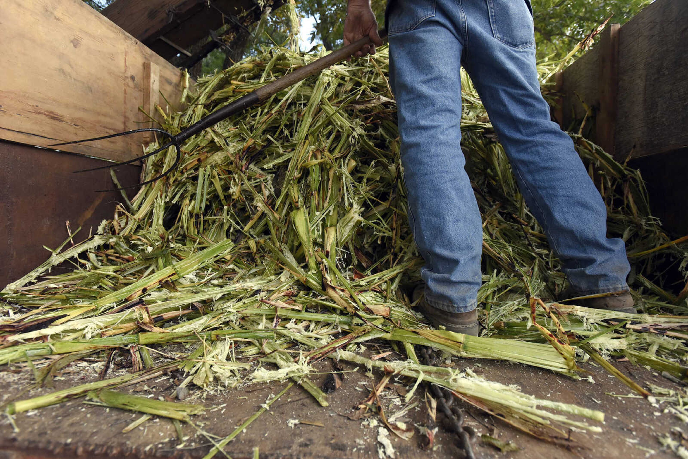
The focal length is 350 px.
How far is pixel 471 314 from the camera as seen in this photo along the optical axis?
123 centimetres

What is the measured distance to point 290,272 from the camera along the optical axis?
154cm

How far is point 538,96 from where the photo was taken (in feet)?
4.65

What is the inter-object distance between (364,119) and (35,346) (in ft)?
5.97

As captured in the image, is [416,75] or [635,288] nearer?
[416,75]

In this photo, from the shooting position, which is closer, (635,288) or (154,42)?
(635,288)

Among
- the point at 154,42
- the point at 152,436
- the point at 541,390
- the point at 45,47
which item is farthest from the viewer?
the point at 154,42

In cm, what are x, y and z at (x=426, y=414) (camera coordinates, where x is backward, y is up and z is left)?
(-87, -47, -21)

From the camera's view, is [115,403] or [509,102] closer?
[115,403]

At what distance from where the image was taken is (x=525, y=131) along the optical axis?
4.67 feet

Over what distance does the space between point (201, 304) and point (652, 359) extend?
5.00ft

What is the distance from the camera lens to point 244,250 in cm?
176

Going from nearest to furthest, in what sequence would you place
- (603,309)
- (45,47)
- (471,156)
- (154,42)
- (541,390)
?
(541,390), (603,309), (45,47), (471,156), (154,42)

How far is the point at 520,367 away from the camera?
3.51 ft

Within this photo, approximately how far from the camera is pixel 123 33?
2021 millimetres

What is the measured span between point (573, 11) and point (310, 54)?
4603 millimetres

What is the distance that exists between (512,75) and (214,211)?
1631mm

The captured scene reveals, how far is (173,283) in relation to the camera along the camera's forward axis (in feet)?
4.80

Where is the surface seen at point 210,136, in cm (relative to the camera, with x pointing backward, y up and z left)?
(-215, 58, 83)

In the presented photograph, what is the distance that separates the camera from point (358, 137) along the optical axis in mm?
2004

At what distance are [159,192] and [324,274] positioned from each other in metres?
1.28

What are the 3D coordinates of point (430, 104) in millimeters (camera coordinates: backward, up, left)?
(-1333, 480, -333)

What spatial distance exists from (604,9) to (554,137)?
16.3 ft
